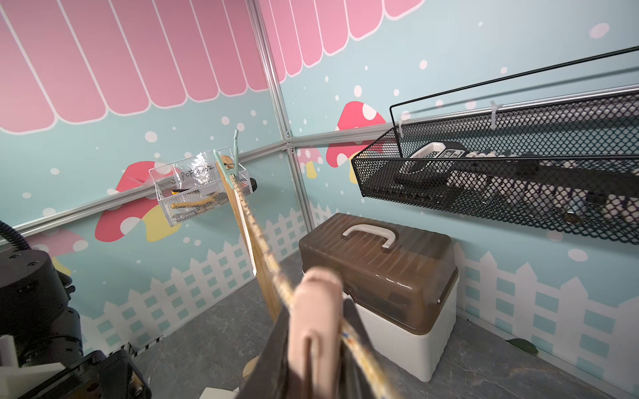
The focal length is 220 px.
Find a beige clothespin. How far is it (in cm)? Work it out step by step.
Pixel: (322, 352)
Edge pixels: (289, 331), (338, 335)
Apparent size = √((338 - 289)² + (335 - 331)²) = 49 px
Actual size ≈ 1.6 cm
Distance = focal length · actual size / apparent size = 220 · 1.6 / 49 = 7.2 cm
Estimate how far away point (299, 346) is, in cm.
7.0
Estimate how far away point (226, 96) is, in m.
0.79
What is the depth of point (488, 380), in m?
0.41
